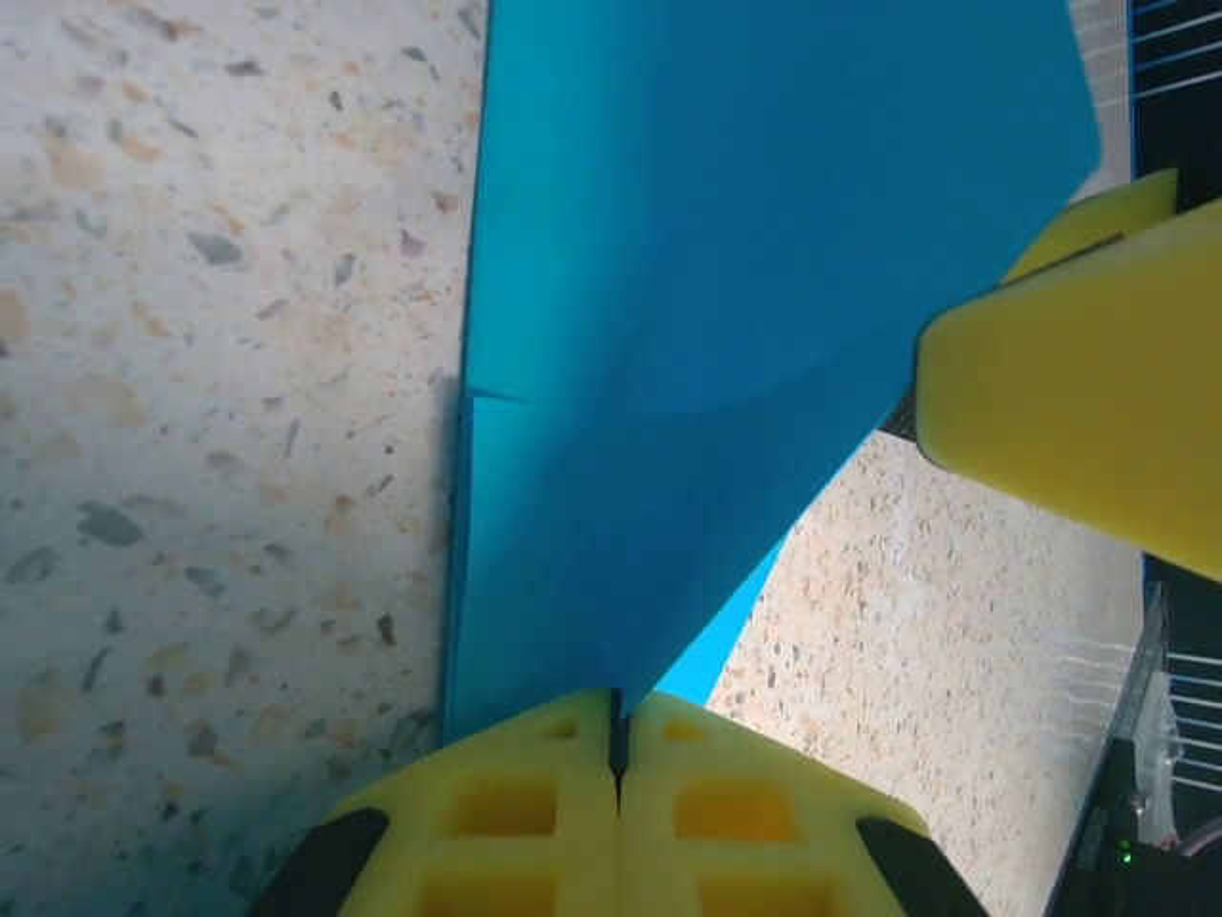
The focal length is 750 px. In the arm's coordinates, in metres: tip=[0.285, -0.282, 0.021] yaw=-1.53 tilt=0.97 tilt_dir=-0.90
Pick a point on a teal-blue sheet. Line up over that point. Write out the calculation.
Teal-blue sheet: pixel (736, 199)
Going straight down, the gripper lands at: (555, 711)
Offset right in the picture ≈ 0.014 m
Offset up in the picture ≈ 0.069 m
Picture right, in the arm's axes = (cos(yaw), sin(yaw)) = (cos(-1.53), sin(-1.53)) = (0.041, -0.999)
Picture up, in the arm's axes = (-sin(yaw), cos(yaw)) = (0.999, 0.041)
Move = offset right · picture right + offset up · picture up = 0.014 · (0.041, -0.999) + 0.069 · (0.999, 0.041) = (0.070, -0.011) m
New position = tip + move = (0.285, -0.282) + (0.070, -0.011) = (0.355, -0.293) m
Distance to move = √(0.070² + (-0.011)²) = 0.071 m
Lined up before moving (within 0.02 m)? 0.071 ≥ 0.02, so no
